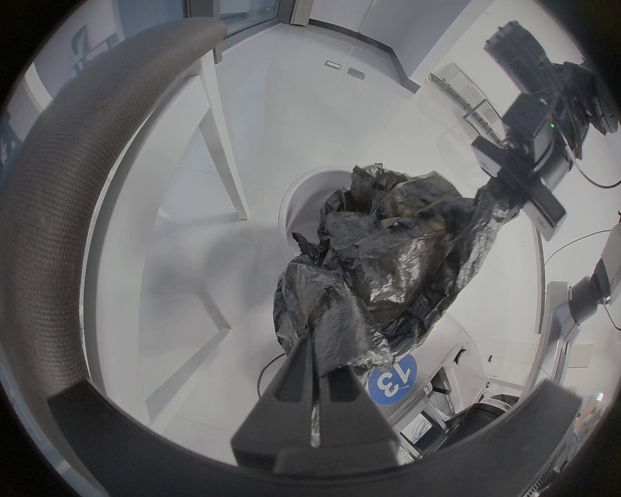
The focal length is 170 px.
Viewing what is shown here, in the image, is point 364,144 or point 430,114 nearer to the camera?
point 364,144

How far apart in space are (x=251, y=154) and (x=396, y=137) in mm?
720

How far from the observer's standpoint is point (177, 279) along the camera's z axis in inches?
15.27

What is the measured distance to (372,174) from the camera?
0.646 feet

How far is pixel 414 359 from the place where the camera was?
229mm

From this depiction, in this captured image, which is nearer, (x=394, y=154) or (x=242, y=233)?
(x=242, y=233)

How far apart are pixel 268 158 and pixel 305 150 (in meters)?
0.139

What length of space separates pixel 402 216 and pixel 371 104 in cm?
100.0

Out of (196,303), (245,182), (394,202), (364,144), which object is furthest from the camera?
(364,144)

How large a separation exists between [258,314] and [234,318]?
6.8cm

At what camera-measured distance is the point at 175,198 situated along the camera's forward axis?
0.423 m

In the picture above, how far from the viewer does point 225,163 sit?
8.79 inches

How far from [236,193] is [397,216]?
0.299m

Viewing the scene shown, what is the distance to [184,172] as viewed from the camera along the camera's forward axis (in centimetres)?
44.2

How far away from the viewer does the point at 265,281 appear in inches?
17.55

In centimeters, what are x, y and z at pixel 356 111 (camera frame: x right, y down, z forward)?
(23.3, -68.8, 67.3)

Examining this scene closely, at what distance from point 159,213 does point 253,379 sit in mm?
565

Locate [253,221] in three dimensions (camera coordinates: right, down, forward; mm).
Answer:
(-163, -81, 469)

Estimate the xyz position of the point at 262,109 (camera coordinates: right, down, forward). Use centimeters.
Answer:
(-19.6, -57.6, 55.3)

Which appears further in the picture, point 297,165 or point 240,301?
point 297,165

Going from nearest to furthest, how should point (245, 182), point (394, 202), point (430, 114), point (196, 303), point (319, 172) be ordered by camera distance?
point (394, 202) < point (319, 172) < point (196, 303) < point (245, 182) < point (430, 114)

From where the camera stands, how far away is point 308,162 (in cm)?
54.7

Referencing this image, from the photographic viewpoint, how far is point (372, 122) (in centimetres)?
68.0
